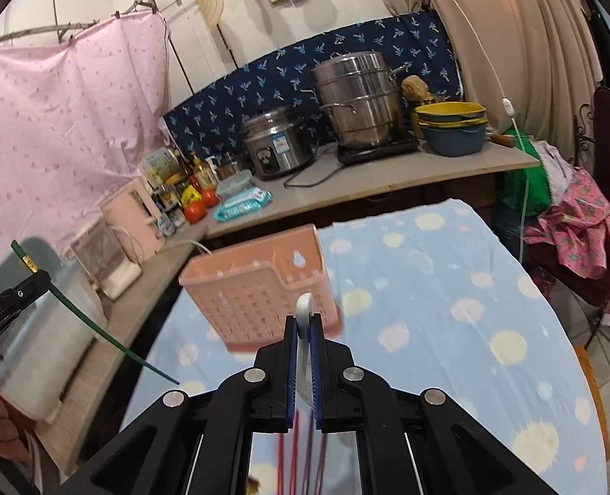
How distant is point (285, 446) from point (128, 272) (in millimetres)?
681

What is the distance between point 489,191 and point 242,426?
941mm

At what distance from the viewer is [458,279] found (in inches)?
13.89

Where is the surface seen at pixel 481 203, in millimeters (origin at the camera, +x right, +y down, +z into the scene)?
(601, -157, 737)

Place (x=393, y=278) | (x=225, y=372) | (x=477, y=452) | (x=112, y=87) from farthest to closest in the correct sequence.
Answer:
(x=112, y=87), (x=393, y=278), (x=225, y=372), (x=477, y=452)

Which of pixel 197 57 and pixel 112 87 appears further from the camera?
pixel 197 57

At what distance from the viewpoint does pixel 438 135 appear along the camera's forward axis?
0.658 m

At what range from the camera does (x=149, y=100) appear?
99.1cm

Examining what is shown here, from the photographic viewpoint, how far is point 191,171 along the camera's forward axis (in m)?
1.152

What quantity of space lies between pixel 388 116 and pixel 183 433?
0.908 metres

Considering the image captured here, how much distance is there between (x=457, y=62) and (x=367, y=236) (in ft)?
3.086

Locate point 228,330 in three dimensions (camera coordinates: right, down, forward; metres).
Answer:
(-0.112, 0.121, 0.358)

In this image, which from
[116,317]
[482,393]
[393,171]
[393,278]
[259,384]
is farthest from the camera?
[393,171]

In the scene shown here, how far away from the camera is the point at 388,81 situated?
69.4cm

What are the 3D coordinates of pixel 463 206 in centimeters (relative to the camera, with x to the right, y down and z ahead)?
(35.8, -9.6, 51.3)

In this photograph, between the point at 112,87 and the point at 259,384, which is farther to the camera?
the point at 112,87

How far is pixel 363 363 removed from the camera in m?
0.302

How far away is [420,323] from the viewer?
319mm

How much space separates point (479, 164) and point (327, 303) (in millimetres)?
617

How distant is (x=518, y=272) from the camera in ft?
1.029

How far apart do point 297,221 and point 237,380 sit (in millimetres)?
731

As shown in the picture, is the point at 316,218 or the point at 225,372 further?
the point at 316,218

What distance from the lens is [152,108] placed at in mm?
1030
